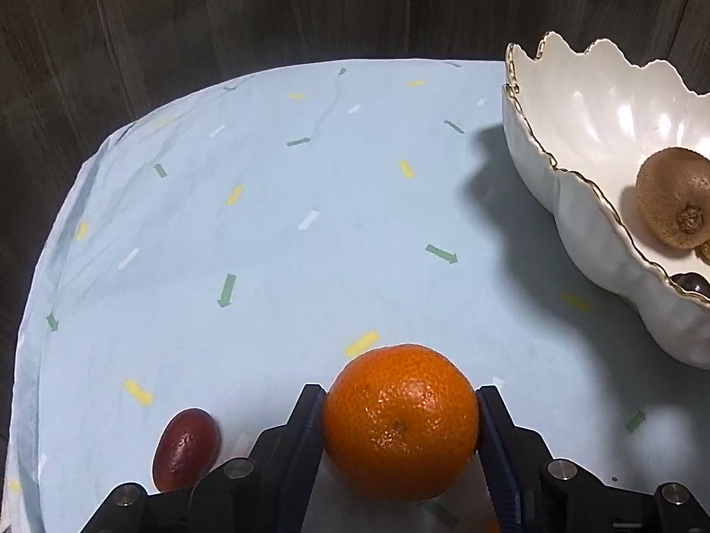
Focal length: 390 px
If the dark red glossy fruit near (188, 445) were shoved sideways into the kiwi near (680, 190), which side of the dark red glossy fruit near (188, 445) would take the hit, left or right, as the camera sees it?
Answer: right
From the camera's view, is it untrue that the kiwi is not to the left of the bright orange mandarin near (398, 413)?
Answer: no
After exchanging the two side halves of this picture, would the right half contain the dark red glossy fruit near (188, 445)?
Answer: yes
